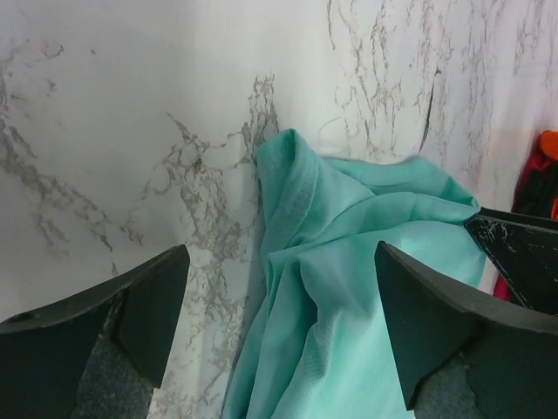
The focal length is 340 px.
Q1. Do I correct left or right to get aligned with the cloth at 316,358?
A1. right

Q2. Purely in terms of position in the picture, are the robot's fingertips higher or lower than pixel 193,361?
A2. higher

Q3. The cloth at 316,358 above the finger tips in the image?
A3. no

